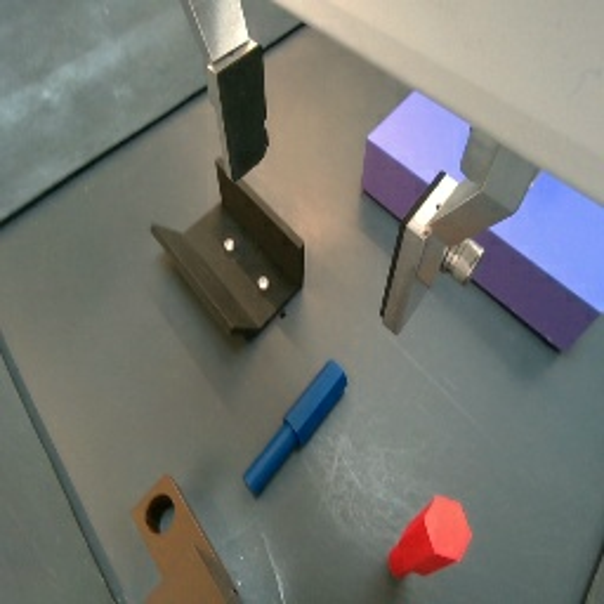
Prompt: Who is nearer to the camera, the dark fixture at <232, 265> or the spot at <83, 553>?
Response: The spot at <83, 553>.

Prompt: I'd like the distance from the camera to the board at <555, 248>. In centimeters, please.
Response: About 31.1 centimeters.

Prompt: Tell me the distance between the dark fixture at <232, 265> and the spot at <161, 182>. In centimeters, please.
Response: 13.3 centimeters or so.

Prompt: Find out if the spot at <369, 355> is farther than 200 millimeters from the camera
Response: yes

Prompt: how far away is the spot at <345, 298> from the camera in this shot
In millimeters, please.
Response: Somewhere near 355 millimeters.

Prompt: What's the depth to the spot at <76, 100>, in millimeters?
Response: About 421 millimeters.

